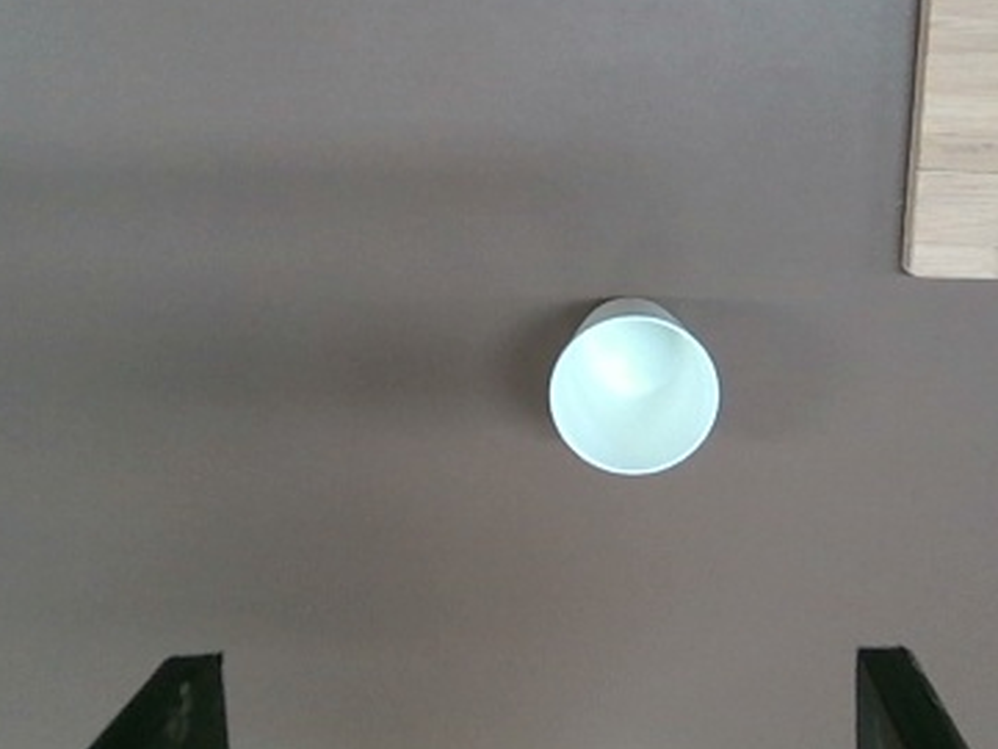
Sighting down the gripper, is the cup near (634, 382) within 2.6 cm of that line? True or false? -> false
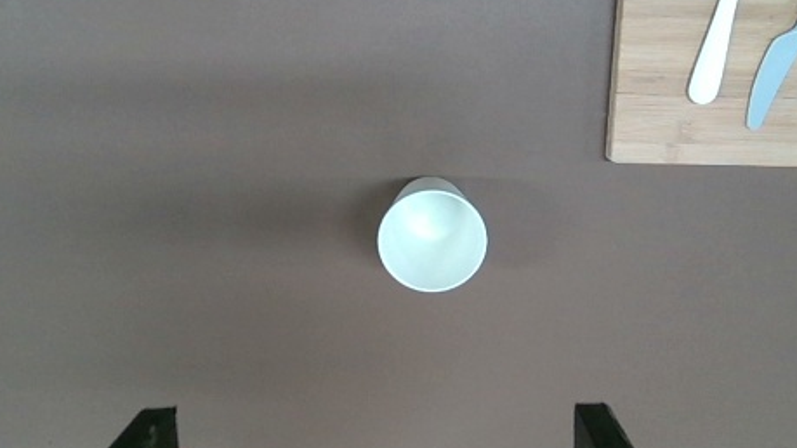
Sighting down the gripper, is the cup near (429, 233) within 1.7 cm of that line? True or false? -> false
